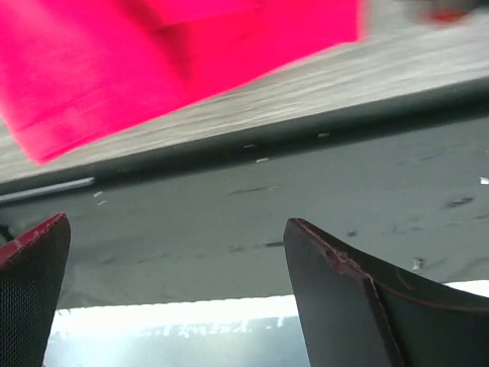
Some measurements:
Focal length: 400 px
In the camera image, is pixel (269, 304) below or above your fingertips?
below
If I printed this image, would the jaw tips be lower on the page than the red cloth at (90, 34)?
yes
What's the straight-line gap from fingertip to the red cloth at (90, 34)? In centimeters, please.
11.4 cm
